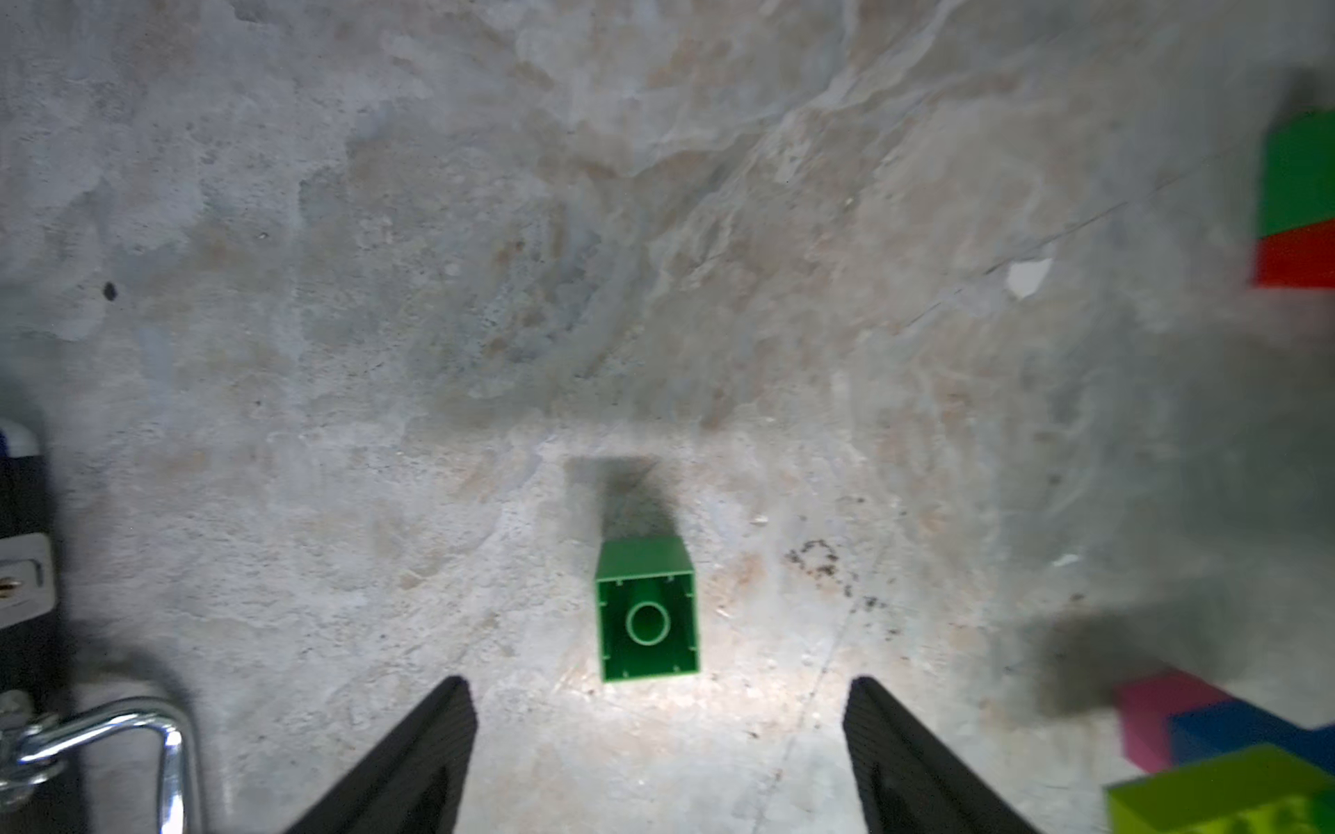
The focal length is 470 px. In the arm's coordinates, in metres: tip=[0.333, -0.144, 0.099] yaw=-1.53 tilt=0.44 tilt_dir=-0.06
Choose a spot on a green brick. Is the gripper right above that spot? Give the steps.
Green brick: pixel (646, 575)
Where the gripper would land: (651, 586)
Error right in the image ~ -0.002 m
Error up in the image ~ 0.005 m
Image right, in the arm's axes = (cos(yaw), sin(yaw)) = (cos(-1.53), sin(-1.53)) = (0.041, -0.999)
Image up, in the arm's axes = (-sin(yaw), cos(yaw)) = (0.999, 0.041)
Move = error right * image right + error up * image up = -0.002 * (0.041, -0.999) + 0.005 * (0.999, 0.041) = (0.005, 0.002) m
Target = tip + move = (0.333, -0.144) + (0.005, 0.002) = (0.338, -0.142) m
Length of the move = sqrt(0.005**2 + 0.002**2) = 0.005 m
Lined up (within 0.02 m)? 0.005 < 0.02, so yes
